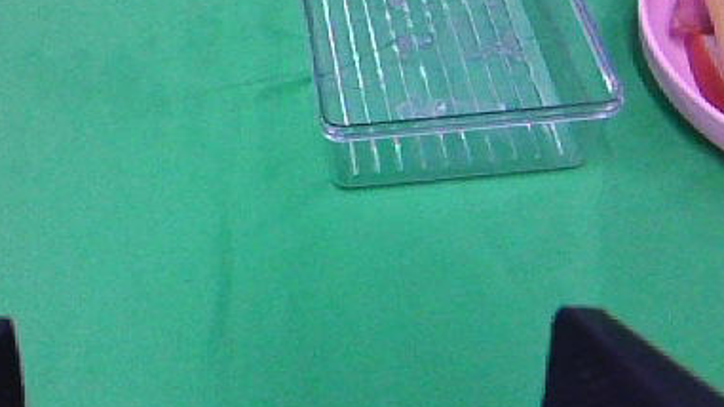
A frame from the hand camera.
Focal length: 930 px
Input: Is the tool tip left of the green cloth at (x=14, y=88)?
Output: no
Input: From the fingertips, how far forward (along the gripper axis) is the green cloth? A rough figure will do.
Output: about 15 inches
